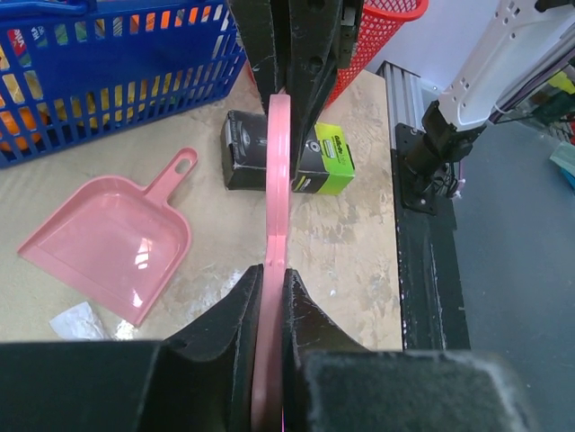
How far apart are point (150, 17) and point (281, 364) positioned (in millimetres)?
365

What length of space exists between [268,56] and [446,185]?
21.53 inches

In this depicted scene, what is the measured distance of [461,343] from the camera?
19.82 inches

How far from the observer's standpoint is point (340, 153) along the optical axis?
53.1cm

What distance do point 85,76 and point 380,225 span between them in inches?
17.22

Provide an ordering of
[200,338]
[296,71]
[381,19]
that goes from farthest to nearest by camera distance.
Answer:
[381,19]
[296,71]
[200,338]

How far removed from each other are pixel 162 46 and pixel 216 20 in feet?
0.23

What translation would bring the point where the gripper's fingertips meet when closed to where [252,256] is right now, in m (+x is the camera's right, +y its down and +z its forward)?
(-0.044, 0.025, 0.306)

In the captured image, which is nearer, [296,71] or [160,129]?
[296,71]

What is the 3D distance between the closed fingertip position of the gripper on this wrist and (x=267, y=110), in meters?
0.11

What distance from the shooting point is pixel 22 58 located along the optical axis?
290mm

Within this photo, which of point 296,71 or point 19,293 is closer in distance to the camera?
point 296,71

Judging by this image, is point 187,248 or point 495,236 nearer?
point 187,248

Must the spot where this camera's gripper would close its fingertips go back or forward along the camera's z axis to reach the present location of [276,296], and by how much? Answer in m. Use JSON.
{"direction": "back", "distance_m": 0.025}

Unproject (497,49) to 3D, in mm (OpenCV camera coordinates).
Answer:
(239, -197, 405)

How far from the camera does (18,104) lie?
0.33 m

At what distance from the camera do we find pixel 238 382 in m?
0.08

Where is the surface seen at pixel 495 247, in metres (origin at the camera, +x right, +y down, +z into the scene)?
(0.367, 0.053, 0.630)

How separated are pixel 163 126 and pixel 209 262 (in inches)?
8.38

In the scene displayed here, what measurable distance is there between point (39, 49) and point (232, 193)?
257 millimetres

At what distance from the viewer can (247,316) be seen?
0.10m

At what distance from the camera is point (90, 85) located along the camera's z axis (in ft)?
1.19

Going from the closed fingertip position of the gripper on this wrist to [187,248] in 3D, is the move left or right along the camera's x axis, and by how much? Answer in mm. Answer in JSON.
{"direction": "left", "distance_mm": 113}

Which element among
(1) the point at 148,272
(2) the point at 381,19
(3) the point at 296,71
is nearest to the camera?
(3) the point at 296,71

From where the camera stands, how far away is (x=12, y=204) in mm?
376

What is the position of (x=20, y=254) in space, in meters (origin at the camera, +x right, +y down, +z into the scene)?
(-0.280, 0.036, 0.355)

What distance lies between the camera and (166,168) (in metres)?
0.43
